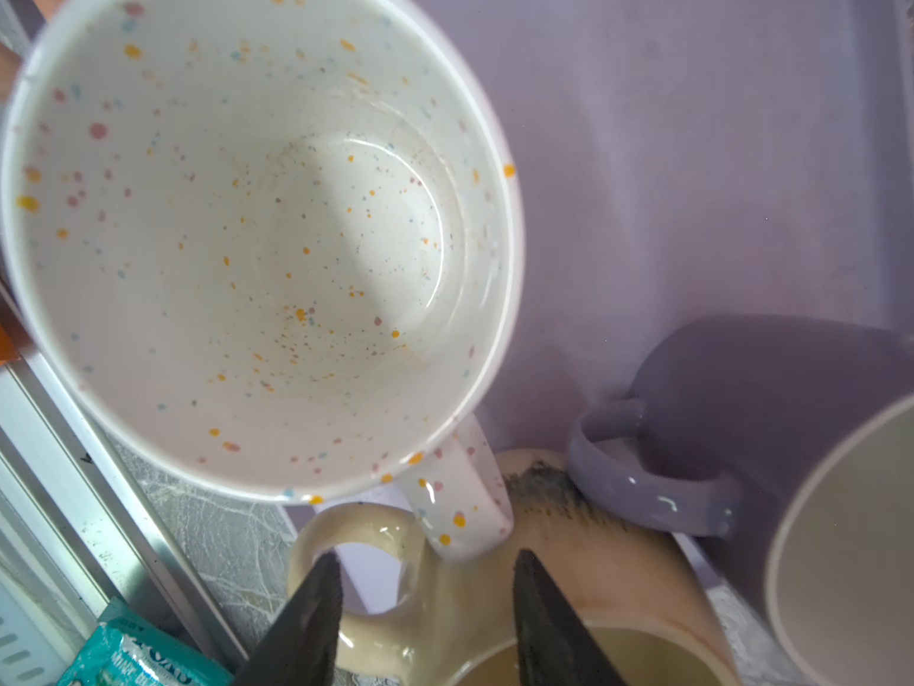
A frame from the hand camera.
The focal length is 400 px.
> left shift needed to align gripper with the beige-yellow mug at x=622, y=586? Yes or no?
no
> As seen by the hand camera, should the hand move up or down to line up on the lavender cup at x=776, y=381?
up
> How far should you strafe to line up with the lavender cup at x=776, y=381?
right: 3.9 inches
